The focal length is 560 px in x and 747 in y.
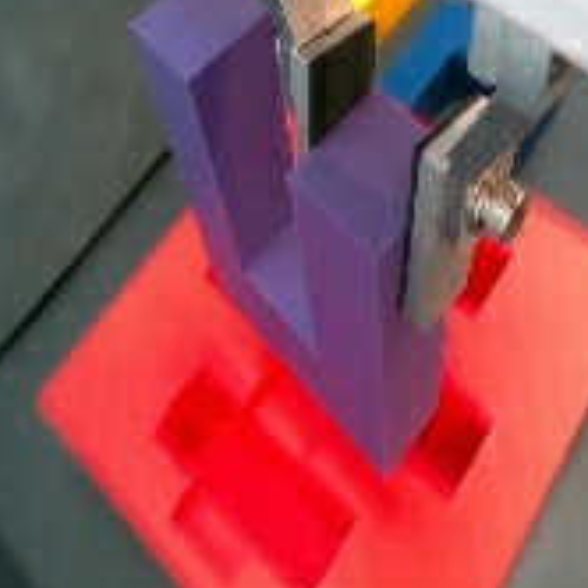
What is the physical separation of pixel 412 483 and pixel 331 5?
0.167m

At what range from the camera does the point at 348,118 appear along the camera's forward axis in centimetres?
14.7

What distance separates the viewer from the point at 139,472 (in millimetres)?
276

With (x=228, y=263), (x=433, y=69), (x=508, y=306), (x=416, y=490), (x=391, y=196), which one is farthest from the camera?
(x=433, y=69)

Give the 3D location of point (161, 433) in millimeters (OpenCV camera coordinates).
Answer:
(-68, 54, 289)

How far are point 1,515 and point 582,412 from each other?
12.98 inches

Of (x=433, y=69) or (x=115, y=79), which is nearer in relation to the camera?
(x=433, y=69)

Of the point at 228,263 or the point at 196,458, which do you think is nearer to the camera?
the point at 228,263

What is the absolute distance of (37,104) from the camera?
0.396 m

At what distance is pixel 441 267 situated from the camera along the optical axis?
128 mm

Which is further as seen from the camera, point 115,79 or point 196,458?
point 115,79

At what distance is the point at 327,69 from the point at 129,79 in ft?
1.043

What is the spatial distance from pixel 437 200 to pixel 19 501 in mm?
319

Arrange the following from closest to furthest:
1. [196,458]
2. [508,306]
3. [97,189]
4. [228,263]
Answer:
[228,263] < [508,306] < [196,458] < [97,189]

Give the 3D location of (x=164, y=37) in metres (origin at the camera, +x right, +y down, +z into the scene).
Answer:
(-0.038, -0.057, 0.175)

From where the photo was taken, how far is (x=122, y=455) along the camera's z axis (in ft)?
0.925

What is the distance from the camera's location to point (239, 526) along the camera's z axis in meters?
0.267

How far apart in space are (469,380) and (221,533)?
0.134m

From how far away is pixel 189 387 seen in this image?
0.967 ft

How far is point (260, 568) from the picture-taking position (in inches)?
9.68

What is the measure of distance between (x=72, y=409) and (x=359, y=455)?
152 millimetres

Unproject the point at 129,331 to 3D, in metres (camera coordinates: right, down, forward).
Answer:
(-0.089, 0.016, 0.312)

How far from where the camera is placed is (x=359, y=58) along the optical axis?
0.475 feet
